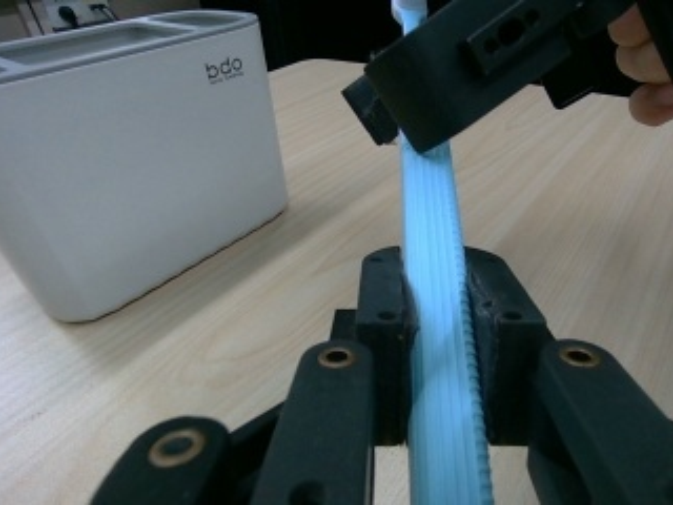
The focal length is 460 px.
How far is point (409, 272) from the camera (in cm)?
8.9
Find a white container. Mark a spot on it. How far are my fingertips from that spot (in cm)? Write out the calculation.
Where the fingertips would meet: at (432, 282), depth ≈ 11.4 cm
White container: at (116, 173), depth ≈ 19.6 cm
Ahead = object depth - fingertip depth = 19.6 - 11.4 = 8.2 cm
Right of the fingertips ≈ -12.9 cm
Down from the fingertips ≈ -4.2 cm
Total distance = √(ahead² + right² + down²) = √(8.2² + (-12.9)² + (-4.2)²) = 15.9 cm
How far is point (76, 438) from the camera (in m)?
0.168
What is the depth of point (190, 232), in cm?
23.5
